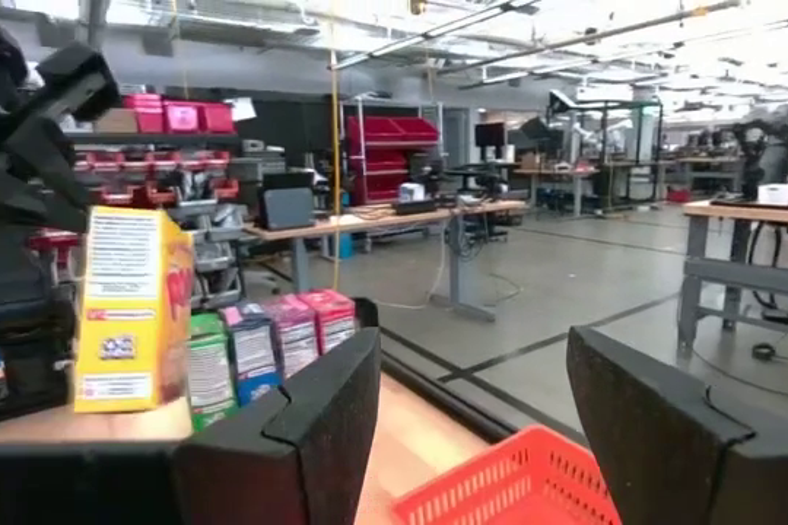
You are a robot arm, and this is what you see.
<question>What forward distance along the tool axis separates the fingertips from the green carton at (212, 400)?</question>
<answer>About 264 mm.</answer>
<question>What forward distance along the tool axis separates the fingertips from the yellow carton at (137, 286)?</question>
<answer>About 157 mm.</answer>
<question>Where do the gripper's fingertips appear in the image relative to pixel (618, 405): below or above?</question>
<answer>Above.</answer>
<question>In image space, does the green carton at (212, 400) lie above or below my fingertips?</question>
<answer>Below.</answer>
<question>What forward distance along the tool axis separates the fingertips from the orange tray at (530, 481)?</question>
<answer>About 199 mm.</answer>
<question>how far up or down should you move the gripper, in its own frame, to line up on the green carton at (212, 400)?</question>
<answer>Down 212 mm.</answer>
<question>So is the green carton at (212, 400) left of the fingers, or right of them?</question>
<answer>Left.</answer>
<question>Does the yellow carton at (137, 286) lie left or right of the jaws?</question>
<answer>Left.</answer>
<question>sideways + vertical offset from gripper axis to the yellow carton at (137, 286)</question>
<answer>Left 180 mm, then down 52 mm.</answer>
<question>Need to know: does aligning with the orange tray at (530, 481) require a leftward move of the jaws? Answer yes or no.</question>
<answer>No.</answer>
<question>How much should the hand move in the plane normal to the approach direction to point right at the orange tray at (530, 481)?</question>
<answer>Right 73 mm, then down 242 mm.</answer>
